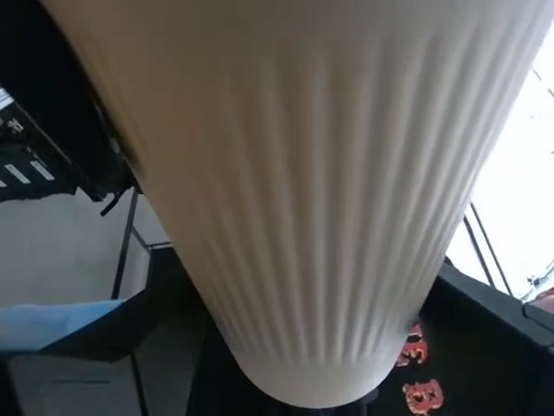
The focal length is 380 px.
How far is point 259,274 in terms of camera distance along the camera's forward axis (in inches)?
2.79

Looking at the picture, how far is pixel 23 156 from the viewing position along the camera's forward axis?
0.571 meters

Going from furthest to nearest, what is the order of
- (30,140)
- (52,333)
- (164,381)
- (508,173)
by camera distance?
(508,173) > (52,333) > (30,140) > (164,381)

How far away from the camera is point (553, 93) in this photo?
2927 mm

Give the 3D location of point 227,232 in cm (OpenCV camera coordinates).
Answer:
(-0.9, 0.4, 6.6)

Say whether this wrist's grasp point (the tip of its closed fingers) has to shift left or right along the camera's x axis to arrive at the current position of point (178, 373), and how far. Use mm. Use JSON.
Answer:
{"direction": "left", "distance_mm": 31}

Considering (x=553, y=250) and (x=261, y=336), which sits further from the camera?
(x=553, y=250)

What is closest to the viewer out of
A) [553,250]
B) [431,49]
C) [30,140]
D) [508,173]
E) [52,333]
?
[431,49]

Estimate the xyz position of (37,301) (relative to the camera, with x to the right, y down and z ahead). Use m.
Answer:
(-1.060, 0.411, 1.636)

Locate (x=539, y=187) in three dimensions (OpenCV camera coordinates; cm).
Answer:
(213.6, -16.4, 301.0)

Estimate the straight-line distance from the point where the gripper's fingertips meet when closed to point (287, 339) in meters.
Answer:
0.028

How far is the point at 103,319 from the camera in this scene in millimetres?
69

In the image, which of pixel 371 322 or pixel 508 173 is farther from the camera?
pixel 508 173

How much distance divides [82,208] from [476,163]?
2315mm

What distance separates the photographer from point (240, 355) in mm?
98

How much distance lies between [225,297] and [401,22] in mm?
61

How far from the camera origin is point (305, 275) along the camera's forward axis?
0.228 feet

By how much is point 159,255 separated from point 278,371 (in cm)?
290.9

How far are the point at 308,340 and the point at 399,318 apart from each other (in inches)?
0.86

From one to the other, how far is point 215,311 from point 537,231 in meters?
3.481

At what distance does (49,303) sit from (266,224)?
1.989 m

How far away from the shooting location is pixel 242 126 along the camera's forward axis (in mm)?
51

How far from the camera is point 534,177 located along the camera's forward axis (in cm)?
308.1

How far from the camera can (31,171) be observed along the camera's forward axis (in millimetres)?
594

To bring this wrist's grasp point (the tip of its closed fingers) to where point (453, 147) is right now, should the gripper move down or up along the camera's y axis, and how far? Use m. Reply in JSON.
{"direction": "up", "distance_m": 0.029}

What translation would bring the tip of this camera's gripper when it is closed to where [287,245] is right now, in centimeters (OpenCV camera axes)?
(-0.8, -1.4, -4.4)
